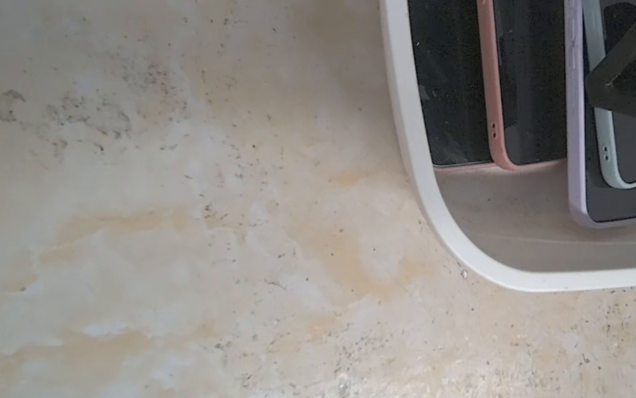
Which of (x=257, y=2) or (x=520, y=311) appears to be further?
(x=520, y=311)

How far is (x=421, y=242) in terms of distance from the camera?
26.9 cm

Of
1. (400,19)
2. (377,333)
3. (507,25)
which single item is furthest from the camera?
(377,333)

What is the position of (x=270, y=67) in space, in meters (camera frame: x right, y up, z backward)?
(-0.020, 0.059, -0.250)

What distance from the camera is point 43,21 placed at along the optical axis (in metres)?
0.236

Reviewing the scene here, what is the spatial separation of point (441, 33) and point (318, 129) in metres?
0.077

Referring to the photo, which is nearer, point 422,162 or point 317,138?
point 422,162

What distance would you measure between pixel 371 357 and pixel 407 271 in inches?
1.81

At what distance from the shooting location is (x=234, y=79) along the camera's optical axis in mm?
249

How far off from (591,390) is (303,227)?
209 millimetres

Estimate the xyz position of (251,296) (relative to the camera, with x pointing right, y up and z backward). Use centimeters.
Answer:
(-2.9, -4.4, -25.7)

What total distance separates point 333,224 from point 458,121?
0.081m

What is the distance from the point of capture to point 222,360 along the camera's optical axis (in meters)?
0.257

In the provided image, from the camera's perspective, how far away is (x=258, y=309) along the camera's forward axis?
257 millimetres

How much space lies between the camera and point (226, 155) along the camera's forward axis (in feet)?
0.822

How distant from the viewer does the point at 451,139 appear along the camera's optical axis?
251mm

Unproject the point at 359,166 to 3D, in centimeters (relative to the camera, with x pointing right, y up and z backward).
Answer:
(2.3, 1.6, -26.0)

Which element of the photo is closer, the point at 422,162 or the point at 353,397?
the point at 422,162

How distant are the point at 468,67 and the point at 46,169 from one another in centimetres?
19.1

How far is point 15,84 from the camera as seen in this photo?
0.236 m

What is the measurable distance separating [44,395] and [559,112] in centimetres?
26.9

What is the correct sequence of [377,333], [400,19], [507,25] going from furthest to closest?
[377,333] > [507,25] > [400,19]

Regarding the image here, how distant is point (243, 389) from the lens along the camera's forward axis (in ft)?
0.849
